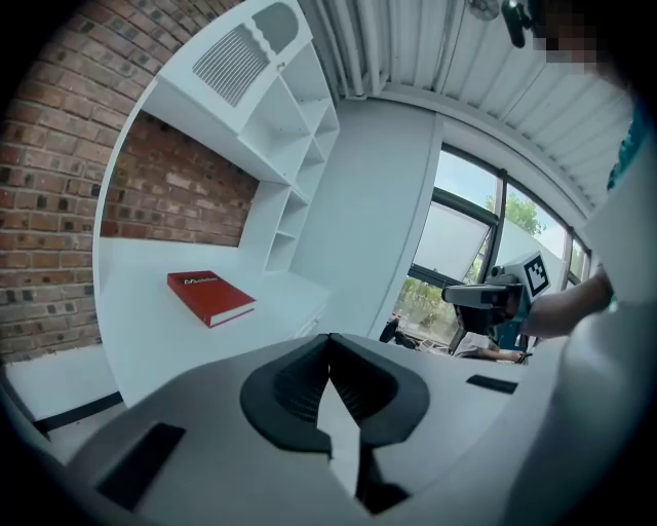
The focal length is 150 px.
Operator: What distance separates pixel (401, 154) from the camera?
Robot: 115.1 centimetres
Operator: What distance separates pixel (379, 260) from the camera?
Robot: 122.9 centimetres
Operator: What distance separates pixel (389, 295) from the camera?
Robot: 121.6 centimetres
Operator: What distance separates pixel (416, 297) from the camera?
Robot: 152.5 centimetres
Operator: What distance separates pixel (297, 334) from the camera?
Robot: 51.8 centimetres
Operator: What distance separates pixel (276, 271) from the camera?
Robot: 97.5 centimetres
